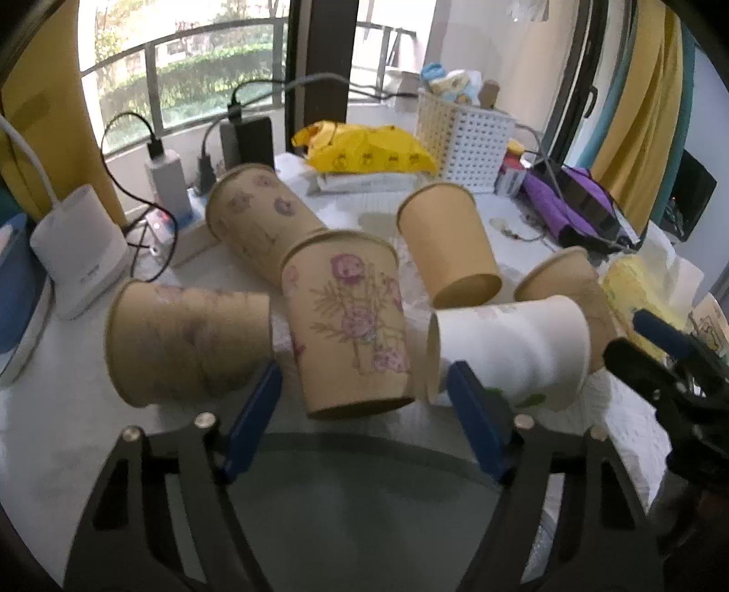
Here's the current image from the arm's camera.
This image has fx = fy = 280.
**Assess if the surface at column 453, row 262 is at a larger distance from the camera than the surface at column 342, row 514. Answer yes or no.**
Yes

**whether the surface at column 244, row 177 is farther from the viewer than the surface at column 479, row 95
Answer yes or no.**
No

**What's the camera's distance to the surface at column 361, row 331 in mm? Number only.**
119

**From where this photo was taken, how far away is the surface at column 475, row 149 in mm? Number only.**
276

**Camera-to-surface at column 404, row 76 range in mm? Number only.**
1470

**What is the distance between the surface at column 342, row 514 and the surface at column 475, row 149, measured point to point in mm? Number only.**
356

